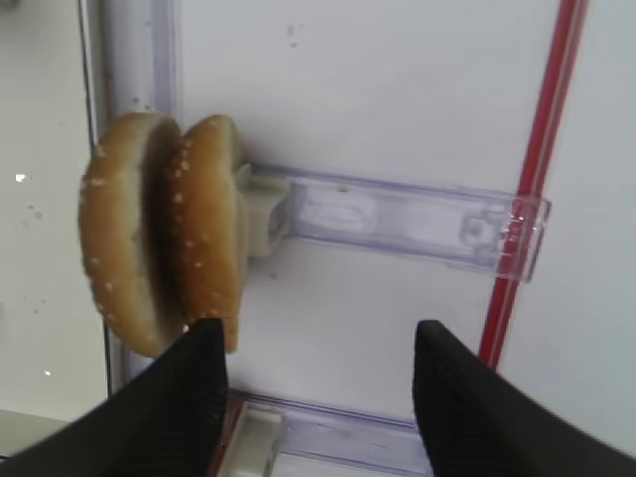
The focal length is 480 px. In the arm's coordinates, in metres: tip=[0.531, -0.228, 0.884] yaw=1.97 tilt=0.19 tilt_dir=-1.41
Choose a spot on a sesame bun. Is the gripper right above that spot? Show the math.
Sesame bun: at (120, 228)
Spot straight below the gripper: (363, 216)
Gap right in the image ≈ -0.060 m
Gap up in the image ≈ 0.024 m (as if seen from straight overhead; perspective puts the point's pixel below the landing spot)
Image right, in the arm's axes = (cos(yaw), sin(yaw)) = (cos(1.97), sin(1.97)) = (-0.389, 0.921)
Image up, in the arm's axes = (-sin(yaw), cos(yaw)) = (-0.921, -0.389)
Move = gap right × image right + gap up × image up = -0.060 × (-0.389, 0.921) + 0.024 × (-0.921, -0.389) = (0.001, -0.065) m
Goal = tip + move = (0.531, -0.228) + (0.001, -0.065) = (0.532, -0.293) m
Distance to move = √(0.001² + (-0.065)²) = 0.065 m
Lined up (within 0.02 m)? 0.065 ≥ 0.02, so no
